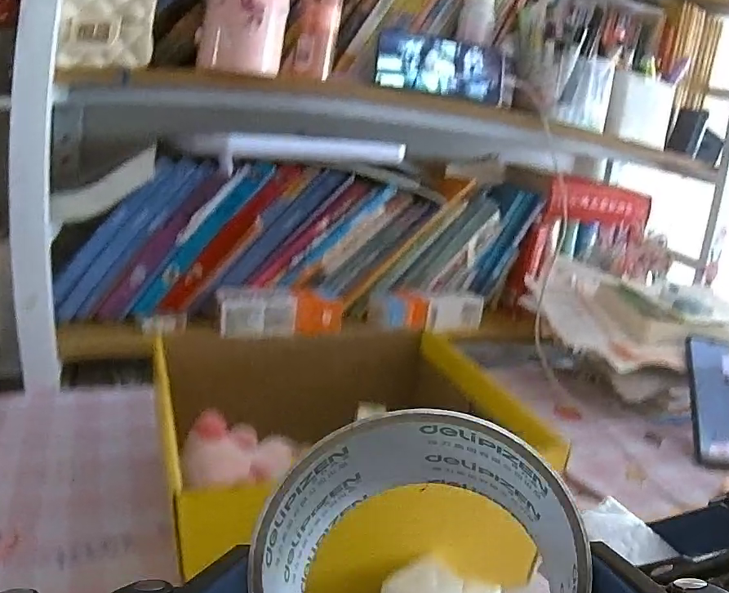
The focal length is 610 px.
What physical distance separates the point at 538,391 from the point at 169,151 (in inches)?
20.81

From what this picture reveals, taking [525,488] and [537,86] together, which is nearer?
[525,488]

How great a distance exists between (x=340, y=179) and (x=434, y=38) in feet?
0.664

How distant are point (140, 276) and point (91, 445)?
23.4cm

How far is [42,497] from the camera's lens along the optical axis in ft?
1.373

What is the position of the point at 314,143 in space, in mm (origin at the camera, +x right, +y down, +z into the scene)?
(-51, -153, 595)

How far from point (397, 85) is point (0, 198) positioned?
1.749 feet

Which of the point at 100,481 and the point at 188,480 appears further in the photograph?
the point at 100,481

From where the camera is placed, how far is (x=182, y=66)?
1.987 ft

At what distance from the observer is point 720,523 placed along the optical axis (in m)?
0.190

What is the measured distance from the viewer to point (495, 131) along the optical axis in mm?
781

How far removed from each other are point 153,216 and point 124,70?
184 mm

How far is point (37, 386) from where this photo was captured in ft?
1.908

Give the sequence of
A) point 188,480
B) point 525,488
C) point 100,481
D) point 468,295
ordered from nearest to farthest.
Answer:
point 525,488
point 188,480
point 100,481
point 468,295

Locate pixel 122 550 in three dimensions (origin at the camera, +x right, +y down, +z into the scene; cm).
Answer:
(-17.5, 17.0, 37.7)

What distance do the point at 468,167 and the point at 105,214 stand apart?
19.35 inches

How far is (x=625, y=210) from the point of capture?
913mm

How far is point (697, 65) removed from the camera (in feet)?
2.686

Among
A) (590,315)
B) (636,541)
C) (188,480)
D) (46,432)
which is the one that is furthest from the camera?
(590,315)

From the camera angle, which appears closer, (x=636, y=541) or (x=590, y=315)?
(x=636, y=541)

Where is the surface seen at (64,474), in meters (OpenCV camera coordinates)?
(-0.255, 0.137, 0.452)

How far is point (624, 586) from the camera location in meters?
0.101

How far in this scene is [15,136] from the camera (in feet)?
1.655
